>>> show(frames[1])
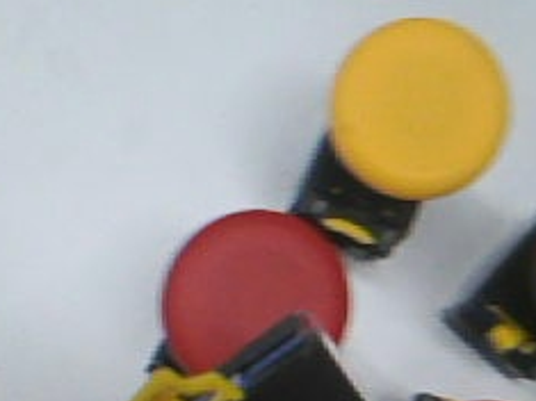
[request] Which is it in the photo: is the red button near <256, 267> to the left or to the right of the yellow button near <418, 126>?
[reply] Left.
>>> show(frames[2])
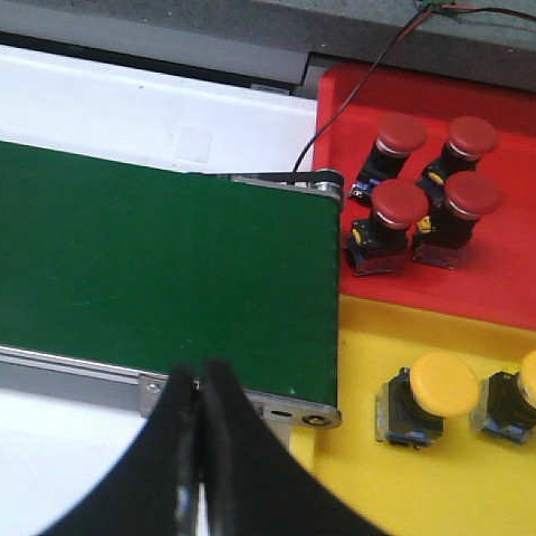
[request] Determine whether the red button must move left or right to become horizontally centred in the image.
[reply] Left.
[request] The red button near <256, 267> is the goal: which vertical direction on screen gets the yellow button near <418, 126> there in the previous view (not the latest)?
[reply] Down.
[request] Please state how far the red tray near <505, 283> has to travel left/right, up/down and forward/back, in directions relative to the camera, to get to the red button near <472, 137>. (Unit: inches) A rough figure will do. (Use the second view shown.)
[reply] Left: 1 in / up: 4 in / back: 1 in.
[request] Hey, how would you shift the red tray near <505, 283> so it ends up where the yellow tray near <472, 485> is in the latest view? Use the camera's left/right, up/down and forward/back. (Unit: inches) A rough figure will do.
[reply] Left: 3 in / down: 5 in / back: 3 in.
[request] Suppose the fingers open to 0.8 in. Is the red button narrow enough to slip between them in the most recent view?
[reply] No.
